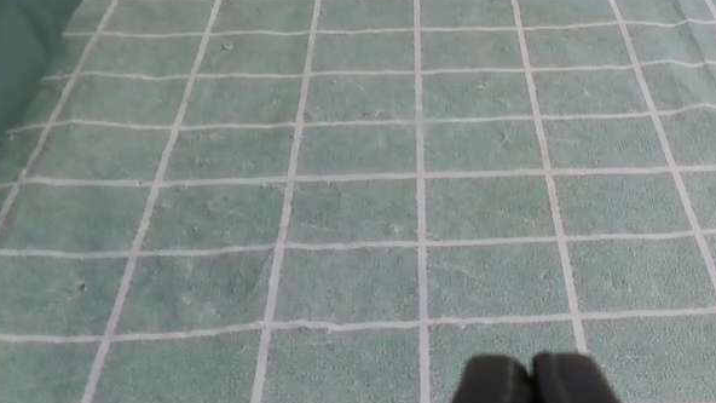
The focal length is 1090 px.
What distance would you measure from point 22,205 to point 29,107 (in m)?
0.07

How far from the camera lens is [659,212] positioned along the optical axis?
15.28 inches

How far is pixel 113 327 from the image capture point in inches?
14.09

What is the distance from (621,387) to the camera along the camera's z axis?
1.055ft

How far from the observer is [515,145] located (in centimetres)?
42.7

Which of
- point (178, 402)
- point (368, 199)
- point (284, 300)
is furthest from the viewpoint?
point (368, 199)

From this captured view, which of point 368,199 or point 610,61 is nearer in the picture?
point 368,199

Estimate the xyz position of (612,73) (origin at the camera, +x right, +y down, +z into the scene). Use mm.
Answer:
(111, -56, 469)

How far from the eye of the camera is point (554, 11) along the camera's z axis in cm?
51.9

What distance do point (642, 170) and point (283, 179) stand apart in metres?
0.14

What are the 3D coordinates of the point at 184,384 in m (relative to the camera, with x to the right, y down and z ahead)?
(-0.050, 0.054, 0.336)

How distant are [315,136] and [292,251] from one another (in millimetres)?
72

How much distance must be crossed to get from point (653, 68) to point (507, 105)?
0.07 metres

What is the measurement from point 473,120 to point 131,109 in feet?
0.46

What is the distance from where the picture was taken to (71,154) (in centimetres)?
43.7

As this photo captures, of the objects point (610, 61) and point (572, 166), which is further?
point (610, 61)

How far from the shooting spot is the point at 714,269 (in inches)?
14.23

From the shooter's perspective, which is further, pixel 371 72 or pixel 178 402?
pixel 371 72

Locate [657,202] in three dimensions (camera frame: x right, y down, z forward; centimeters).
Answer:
(10.9, 0.1, 39.2)

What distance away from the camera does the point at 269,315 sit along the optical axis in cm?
35.8

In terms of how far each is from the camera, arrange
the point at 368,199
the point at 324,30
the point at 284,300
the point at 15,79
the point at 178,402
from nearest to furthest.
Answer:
the point at 178,402, the point at 284,300, the point at 368,199, the point at 15,79, the point at 324,30

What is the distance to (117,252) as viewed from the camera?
0.39 meters

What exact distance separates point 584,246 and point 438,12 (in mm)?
186
